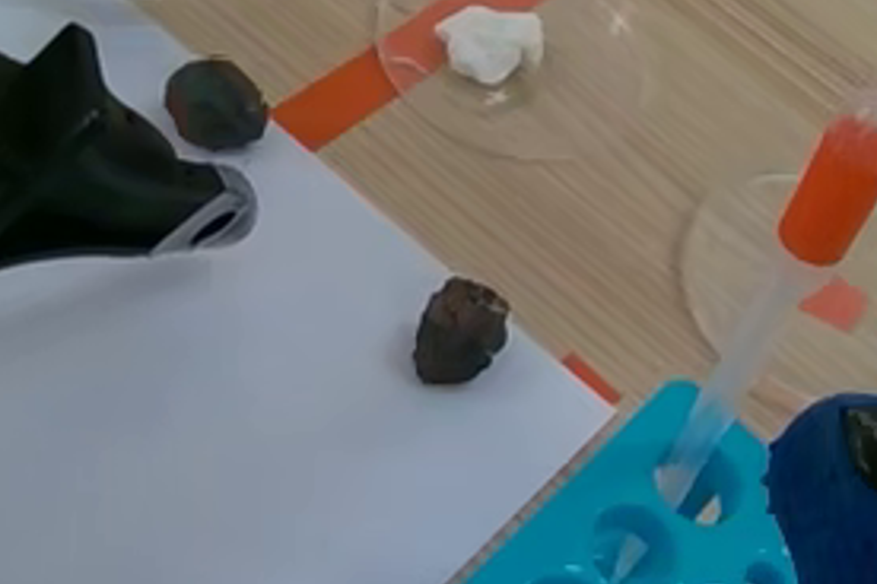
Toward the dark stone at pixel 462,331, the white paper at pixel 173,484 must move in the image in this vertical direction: up.
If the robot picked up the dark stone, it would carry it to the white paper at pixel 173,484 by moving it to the left in the frame.
